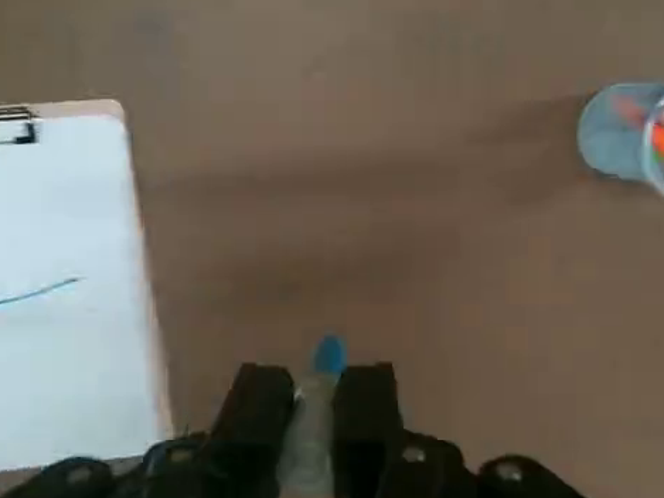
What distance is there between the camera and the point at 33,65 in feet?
1.338

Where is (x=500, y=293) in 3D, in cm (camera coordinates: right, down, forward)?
(15.7, 4.1, 50.7)

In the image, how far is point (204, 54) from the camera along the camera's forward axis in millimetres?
419

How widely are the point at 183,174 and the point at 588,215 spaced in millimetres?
361

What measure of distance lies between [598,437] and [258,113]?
0.472m

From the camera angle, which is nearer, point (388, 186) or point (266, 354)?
point (388, 186)

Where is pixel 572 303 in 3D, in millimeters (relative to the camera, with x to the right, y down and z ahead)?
(230, 52, 518)

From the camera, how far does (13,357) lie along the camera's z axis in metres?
0.468

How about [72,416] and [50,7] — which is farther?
[72,416]

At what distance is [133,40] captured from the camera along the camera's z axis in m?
0.411

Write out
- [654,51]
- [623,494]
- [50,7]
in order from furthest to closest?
[623,494]
[654,51]
[50,7]

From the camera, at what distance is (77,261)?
45.0 cm

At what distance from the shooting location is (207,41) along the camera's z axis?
0.417m

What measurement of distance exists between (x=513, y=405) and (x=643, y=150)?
11.03 inches

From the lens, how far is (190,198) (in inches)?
17.68

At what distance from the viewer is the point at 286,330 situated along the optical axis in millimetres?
492

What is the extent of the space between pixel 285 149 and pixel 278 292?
0.407 ft
